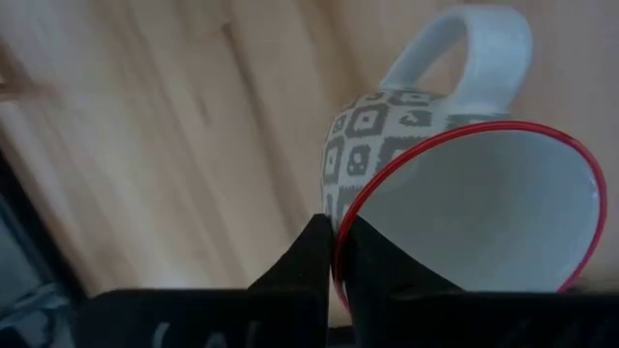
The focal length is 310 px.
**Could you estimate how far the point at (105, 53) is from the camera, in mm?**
231 mm

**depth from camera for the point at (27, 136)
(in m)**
0.27 m

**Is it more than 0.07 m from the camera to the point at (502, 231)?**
yes

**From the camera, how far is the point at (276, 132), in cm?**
23 cm

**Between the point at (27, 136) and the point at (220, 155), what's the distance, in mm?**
182 mm

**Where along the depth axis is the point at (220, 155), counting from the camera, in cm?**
24 cm

